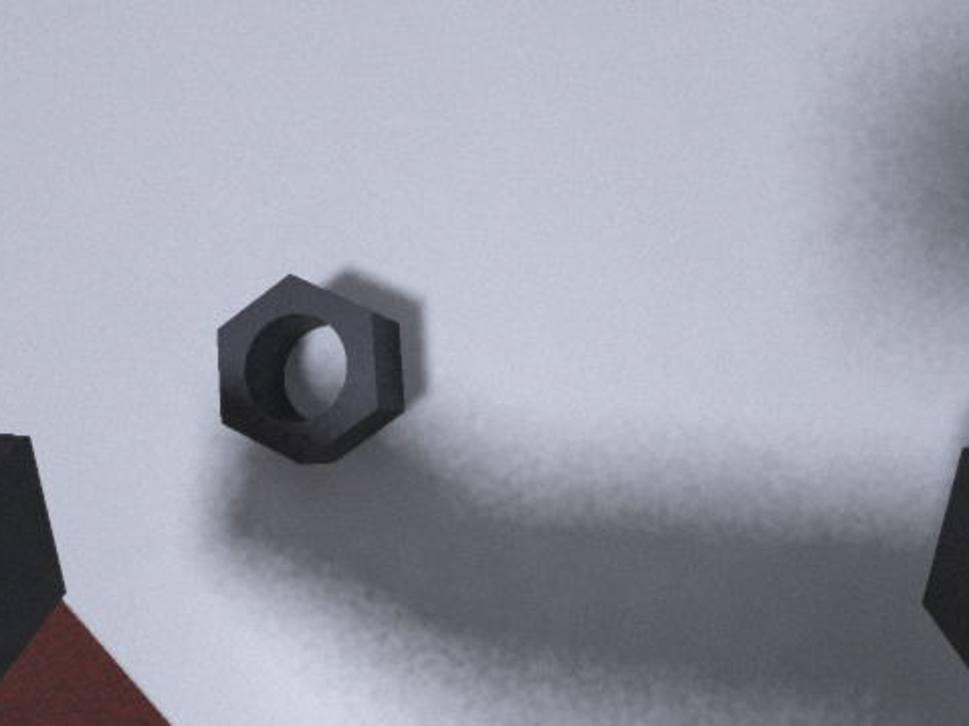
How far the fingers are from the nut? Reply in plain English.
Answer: Roughly 5.4 centimetres.
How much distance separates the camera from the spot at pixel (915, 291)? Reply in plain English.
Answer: Its depth is about 12.2 centimetres.
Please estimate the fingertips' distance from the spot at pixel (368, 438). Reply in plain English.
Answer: It measures 4.3 centimetres.
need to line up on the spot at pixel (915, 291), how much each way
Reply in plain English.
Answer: Just 6.2 centimetres right and 1.9 centimetres up.
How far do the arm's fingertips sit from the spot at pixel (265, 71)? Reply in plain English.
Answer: That's about 9.5 centimetres.
